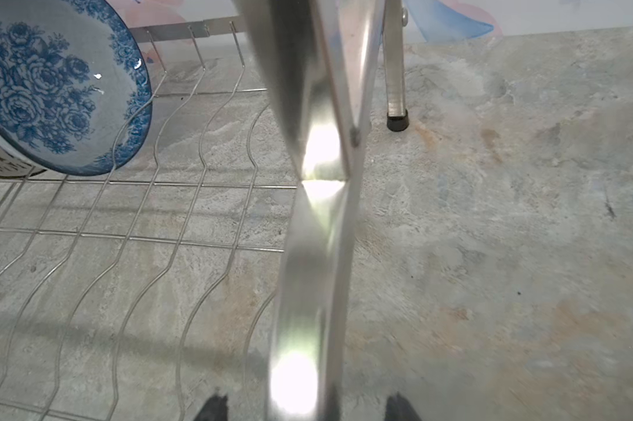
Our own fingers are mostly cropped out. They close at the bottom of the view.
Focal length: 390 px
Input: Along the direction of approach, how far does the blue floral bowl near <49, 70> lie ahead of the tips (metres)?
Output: 0.198 metres
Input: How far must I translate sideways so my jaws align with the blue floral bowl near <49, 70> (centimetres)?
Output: 17.2 centimetres left
